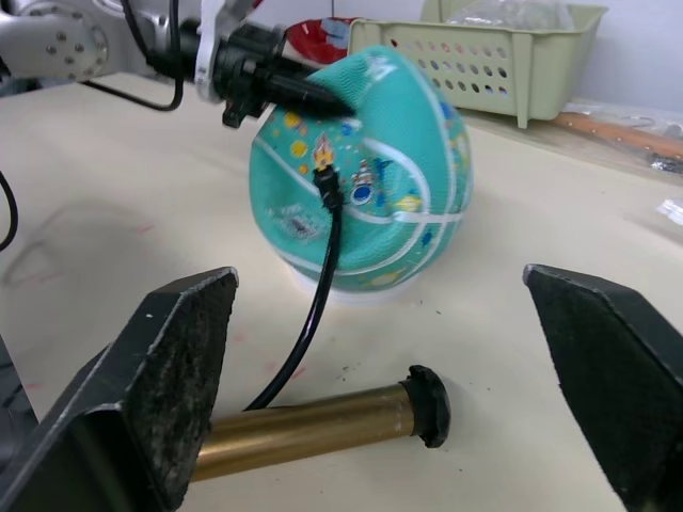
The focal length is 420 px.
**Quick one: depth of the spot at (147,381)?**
In this image, the depth of the spot at (147,381) is roughly 6.1 cm.

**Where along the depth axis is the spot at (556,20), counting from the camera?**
The camera is separated from the spot at (556,20) by 51.5 cm.

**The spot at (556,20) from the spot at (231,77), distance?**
A string stretched from the spot at (556,20) to the spot at (231,77) would measure 44.0 cm.

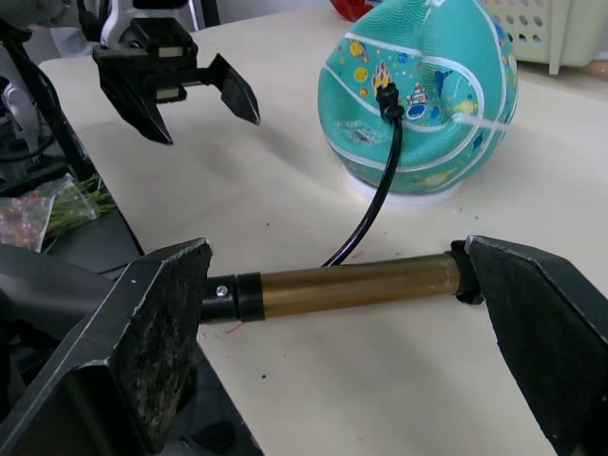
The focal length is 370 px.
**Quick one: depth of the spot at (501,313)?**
In this image, the depth of the spot at (501,313) is roughly 8.6 cm.

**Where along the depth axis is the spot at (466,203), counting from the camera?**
The camera is separated from the spot at (466,203) by 32.8 cm.

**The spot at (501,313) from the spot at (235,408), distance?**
A string stretched from the spot at (501,313) to the spot at (235,408) would measure 18.3 cm.

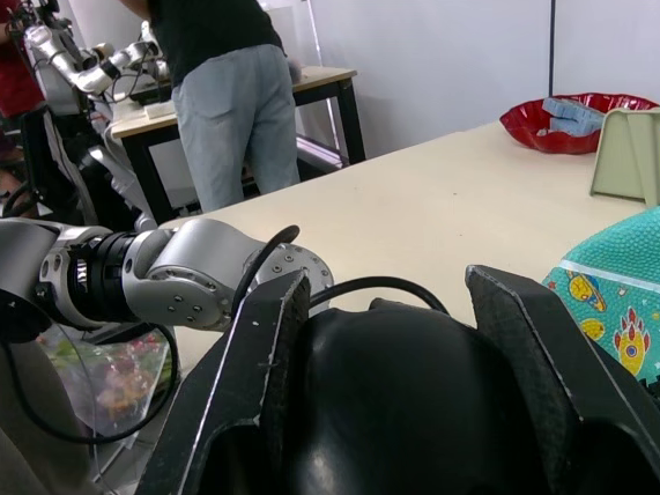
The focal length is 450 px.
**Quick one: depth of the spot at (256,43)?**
In this image, the depth of the spot at (256,43) is roughly 107.3 cm.

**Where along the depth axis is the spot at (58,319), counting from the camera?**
The camera is separated from the spot at (58,319) by 31.2 cm.

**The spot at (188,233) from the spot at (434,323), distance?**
A string stretched from the spot at (188,233) to the spot at (434,323) would measure 23.6 cm.

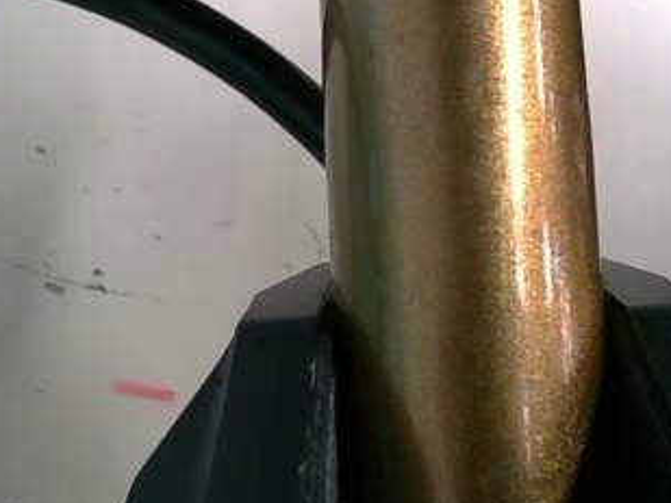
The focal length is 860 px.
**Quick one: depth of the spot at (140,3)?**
In this image, the depth of the spot at (140,3) is roughly 11.0 cm.

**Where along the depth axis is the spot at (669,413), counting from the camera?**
The camera is separated from the spot at (669,413) by 6.0 cm.

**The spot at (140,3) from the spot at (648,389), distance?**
A string stretched from the spot at (140,3) to the spot at (648,389) would measure 8.0 cm.

